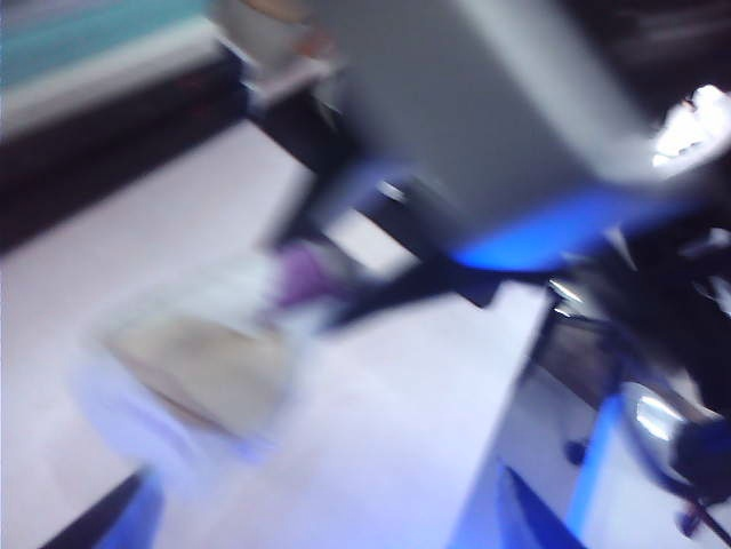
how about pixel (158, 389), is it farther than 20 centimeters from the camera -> Nope.
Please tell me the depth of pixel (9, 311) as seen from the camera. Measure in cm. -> 29 centimeters.
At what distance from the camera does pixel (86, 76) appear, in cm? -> 31 centimeters.
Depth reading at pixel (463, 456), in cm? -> 36 centimeters.
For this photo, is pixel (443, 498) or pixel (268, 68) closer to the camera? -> Pixel (443, 498).
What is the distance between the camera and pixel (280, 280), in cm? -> 14 centimeters.
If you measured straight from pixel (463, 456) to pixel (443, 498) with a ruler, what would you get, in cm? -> 3 centimeters.
